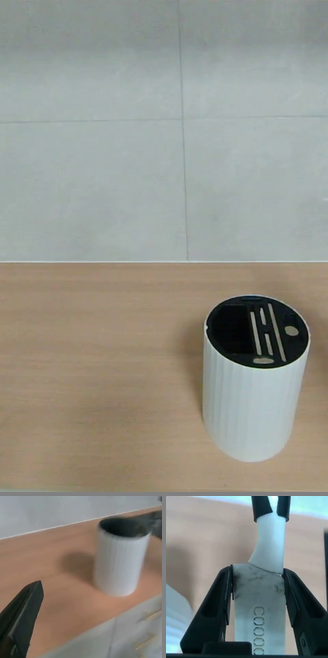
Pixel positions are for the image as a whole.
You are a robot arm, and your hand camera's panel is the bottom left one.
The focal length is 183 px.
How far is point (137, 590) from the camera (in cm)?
59.3
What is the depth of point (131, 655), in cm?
93.9
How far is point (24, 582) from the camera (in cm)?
56.5
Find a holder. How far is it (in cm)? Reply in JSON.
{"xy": [122, 553], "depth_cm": 46.3}
